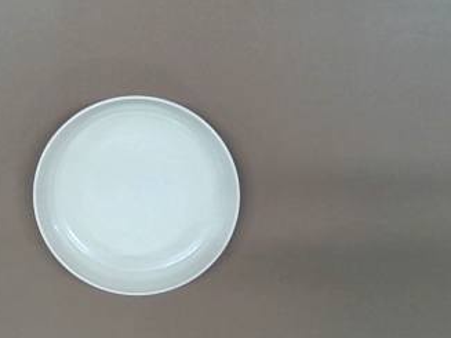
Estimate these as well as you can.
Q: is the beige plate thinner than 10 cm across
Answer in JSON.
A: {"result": false}
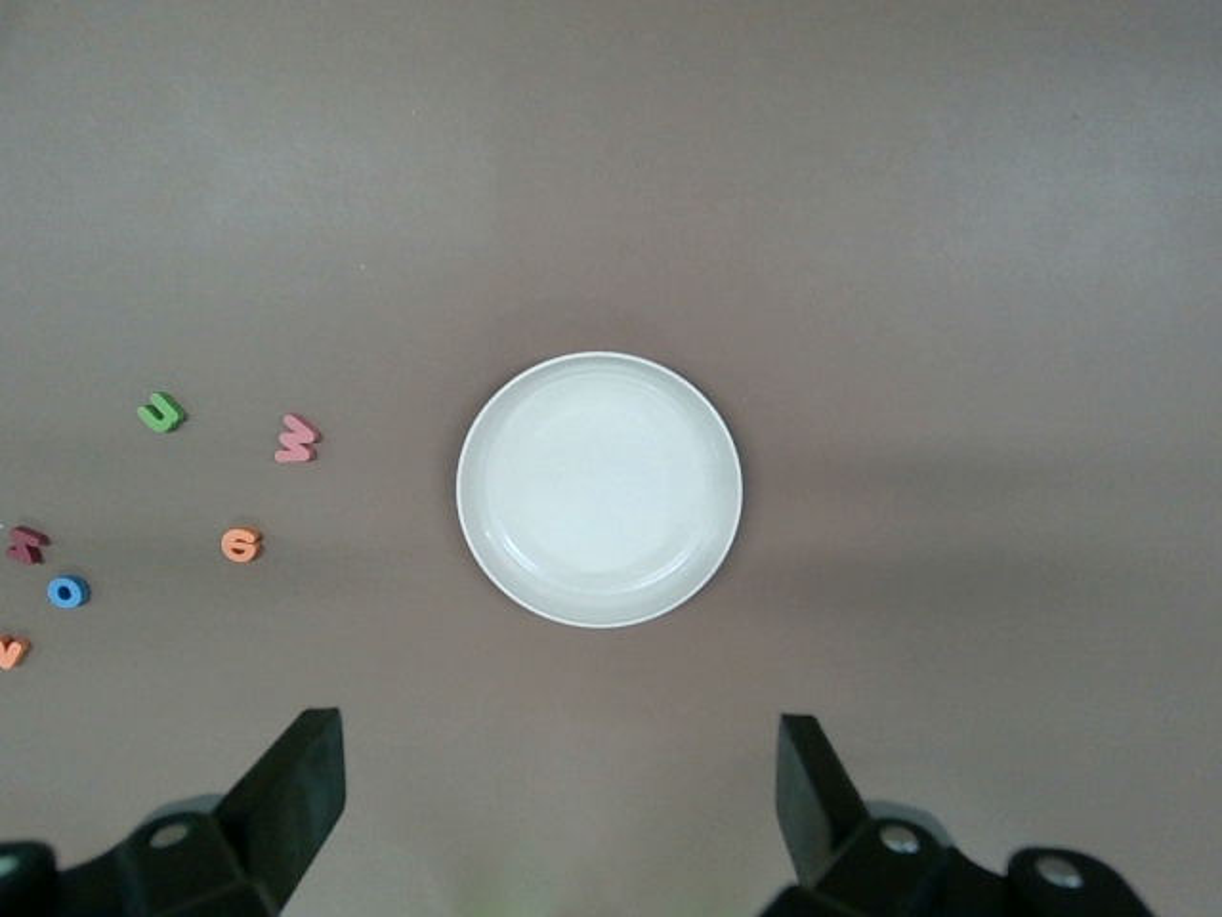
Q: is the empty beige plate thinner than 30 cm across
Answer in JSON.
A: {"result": true}
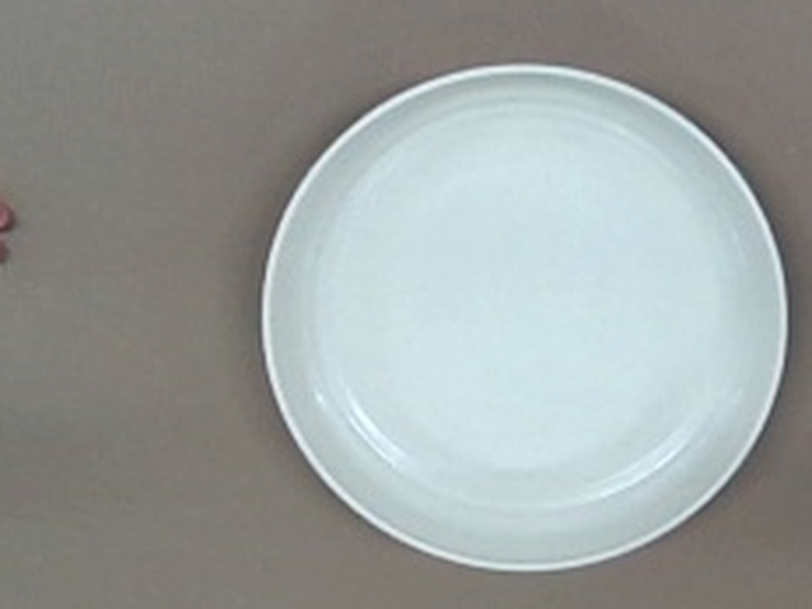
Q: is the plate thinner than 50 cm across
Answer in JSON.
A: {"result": true}
